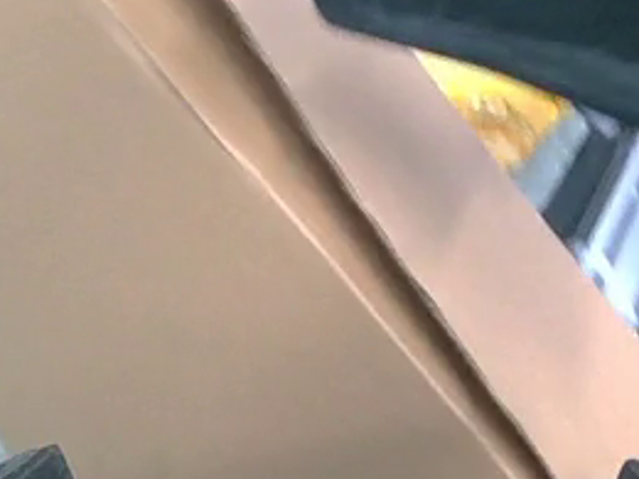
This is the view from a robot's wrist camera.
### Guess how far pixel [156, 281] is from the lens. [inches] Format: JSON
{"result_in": 9}

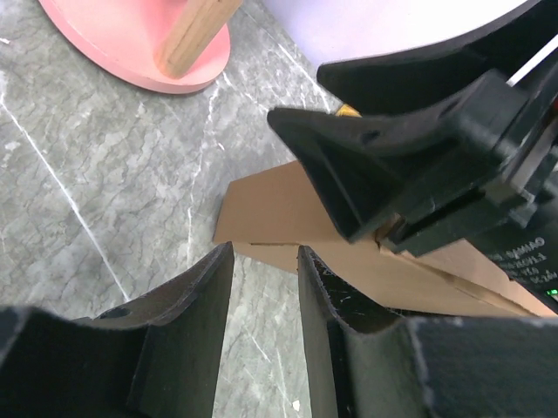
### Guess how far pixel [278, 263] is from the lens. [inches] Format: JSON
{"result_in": 12}

